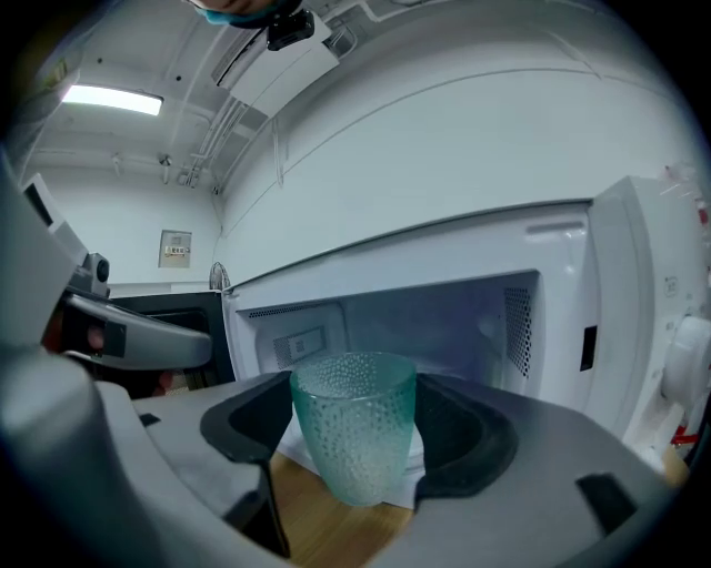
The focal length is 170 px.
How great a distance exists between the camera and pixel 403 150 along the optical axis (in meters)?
0.68

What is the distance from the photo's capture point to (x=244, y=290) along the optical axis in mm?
167

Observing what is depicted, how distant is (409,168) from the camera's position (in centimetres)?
67.3

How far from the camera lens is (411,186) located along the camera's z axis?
2.206 feet

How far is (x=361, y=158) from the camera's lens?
2.664ft

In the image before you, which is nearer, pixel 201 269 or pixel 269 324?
pixel 269 324

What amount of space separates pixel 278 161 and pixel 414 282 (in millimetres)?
1744

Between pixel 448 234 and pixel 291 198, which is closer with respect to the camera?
pixel 448 234

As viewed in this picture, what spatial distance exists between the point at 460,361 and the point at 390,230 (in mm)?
322

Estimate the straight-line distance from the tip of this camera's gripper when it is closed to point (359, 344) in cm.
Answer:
30.9

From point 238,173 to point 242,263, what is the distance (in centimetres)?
138.9

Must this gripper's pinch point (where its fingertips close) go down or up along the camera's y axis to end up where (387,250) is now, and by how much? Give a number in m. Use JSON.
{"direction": "up", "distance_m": 0.073}

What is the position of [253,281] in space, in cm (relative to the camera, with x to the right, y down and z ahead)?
(-10.3, -0.6, 15.6)

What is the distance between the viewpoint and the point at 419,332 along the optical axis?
0.34 meters

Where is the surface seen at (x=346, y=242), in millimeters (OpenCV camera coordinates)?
(-5, -27, 99)

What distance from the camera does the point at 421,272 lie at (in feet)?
0.27

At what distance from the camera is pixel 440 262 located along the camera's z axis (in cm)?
7.6

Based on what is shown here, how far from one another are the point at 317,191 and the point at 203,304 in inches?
41.25

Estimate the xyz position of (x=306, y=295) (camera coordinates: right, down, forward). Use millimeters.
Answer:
(-36, 6, 121)

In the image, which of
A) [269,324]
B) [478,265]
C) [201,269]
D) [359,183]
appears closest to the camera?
[478,265]

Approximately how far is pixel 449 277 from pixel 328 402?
80 millimetres

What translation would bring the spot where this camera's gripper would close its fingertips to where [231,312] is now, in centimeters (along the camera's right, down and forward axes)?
(-15.0, -2.1, 7.8)

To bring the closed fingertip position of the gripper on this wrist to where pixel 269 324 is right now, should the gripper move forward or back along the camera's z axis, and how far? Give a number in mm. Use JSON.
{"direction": "forward", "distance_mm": 129}

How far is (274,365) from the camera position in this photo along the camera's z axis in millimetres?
238

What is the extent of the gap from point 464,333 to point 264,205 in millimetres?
1707

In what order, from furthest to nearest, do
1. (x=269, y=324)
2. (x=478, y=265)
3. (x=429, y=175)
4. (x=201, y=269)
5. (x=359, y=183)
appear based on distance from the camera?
(x=201, y=269) > (x=359, y=183) > (x=429, y=175) > (x=269, y=324) > (x=478, y=265)

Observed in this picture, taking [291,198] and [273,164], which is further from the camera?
[273,164]
